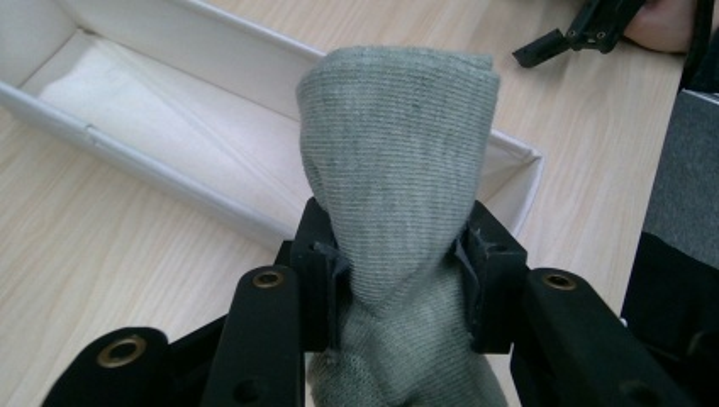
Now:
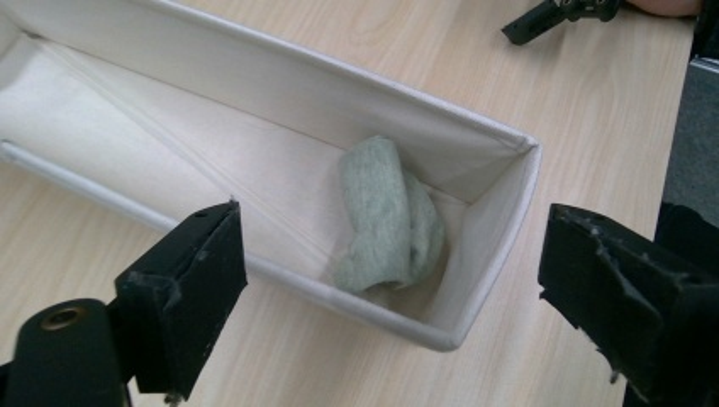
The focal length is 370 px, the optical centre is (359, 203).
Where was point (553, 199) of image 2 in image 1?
[550, 208]
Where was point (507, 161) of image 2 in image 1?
[513, 170]
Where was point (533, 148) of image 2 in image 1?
[536, 159]
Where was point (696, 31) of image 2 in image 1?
[685, 66]
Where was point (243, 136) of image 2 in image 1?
[276, 134]
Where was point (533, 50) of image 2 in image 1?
[539, 72]
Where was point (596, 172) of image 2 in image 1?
[589, 185]
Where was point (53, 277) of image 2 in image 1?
[100, 249]
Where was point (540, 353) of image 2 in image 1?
hidden
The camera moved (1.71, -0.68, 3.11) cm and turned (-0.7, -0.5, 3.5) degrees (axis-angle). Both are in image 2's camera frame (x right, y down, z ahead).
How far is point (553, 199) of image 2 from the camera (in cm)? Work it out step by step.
In image 1: (550, 208)
Lens distortion: small
With the camera's turn undone = (550, 208) rotated by (0.7, 0.5, -3.5) degrees = (554, 192)
Disparity in y = 192 - 199 = -7 px, too small to triangulate
Depth ~ 26.2 cm
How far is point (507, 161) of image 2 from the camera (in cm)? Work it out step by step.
In image 1: (513, 170)
Lens distortion: small
With the camera's turn undone = (513, 170) rotated by (0.7, 0.5, -3.5) degrees = (515, 156)
Disparity in x = 515 - 507 = 8 px, too small to triangulate
Depth ~ 18.4 cm
